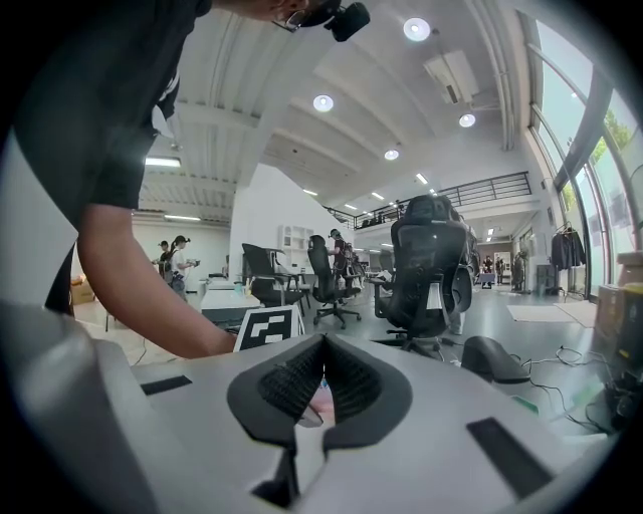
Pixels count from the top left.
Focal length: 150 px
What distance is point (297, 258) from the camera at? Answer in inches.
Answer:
The depth is 168.3 in.
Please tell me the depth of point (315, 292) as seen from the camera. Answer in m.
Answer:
That's 2.081 m.
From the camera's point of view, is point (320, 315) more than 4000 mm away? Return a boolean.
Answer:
False
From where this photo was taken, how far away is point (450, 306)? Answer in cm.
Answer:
Estimated at 81.9 cm.
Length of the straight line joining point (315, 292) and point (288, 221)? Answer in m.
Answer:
I'd say 2.604 m.
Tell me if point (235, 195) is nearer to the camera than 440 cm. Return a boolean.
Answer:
True
